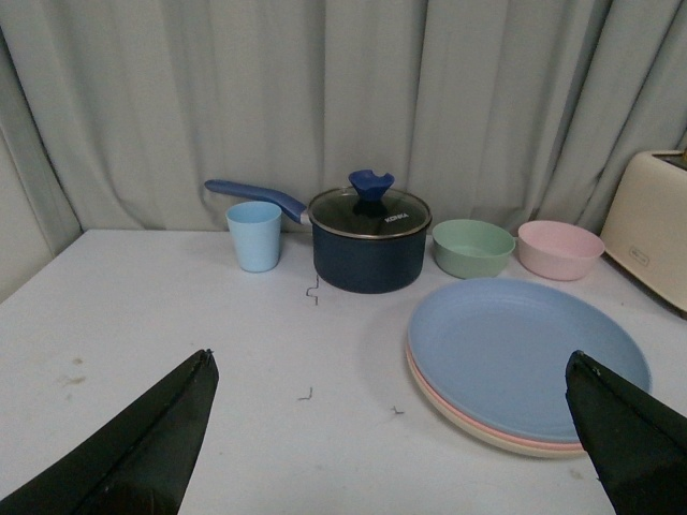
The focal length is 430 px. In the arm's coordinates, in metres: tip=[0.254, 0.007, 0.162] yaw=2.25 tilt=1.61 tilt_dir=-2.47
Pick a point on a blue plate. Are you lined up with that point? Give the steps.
Blue plate: at (492, 342)
Going straight down, the gripper lands: below the picture
Gap right in the picture ≈ 0.170 m
Gap up in the picture ≈ 0.303 m
Picture right, in the arm's axes = (cos(yaw), sin(yaw)) = (cos(2.25), sin(2.25)) = (-0.628, 0.778)
Picture up, in the arm's axes = (-sin(yaw), cos(yaw)) = (-0.778, -0.628)
Move = gap right × picture right + gap up × picture up = 0.170 × (-0.628, 0.778) + 0.303 × (-0.778, -0.628) = (-0.342, -0.058) m
Goal = tip + move = (0.254, 0.007) + (-0.342, -0.058) = (-0.088, -0.051) m
Length of the move = √((-0.342)² + (-0.058)²) = 0.347 m
Lined up (within 0.02 m)? 0.347 ≥ 0.02, so no
